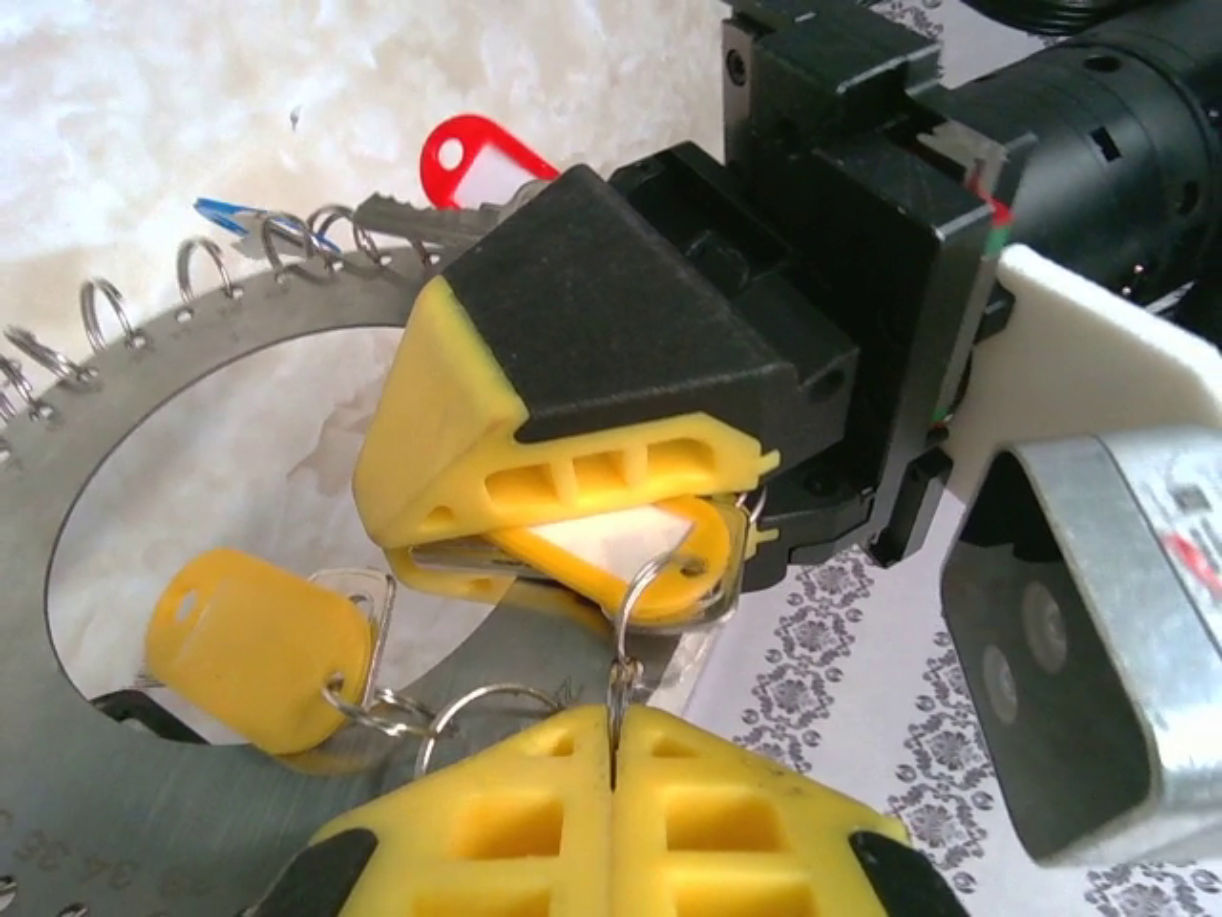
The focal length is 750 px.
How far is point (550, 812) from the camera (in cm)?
7.0
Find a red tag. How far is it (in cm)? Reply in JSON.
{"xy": [472, 163], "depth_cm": 15.5}
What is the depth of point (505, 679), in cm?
10.9
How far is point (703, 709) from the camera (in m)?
0.68
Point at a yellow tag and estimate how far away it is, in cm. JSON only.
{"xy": [243, 639], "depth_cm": 10.7}
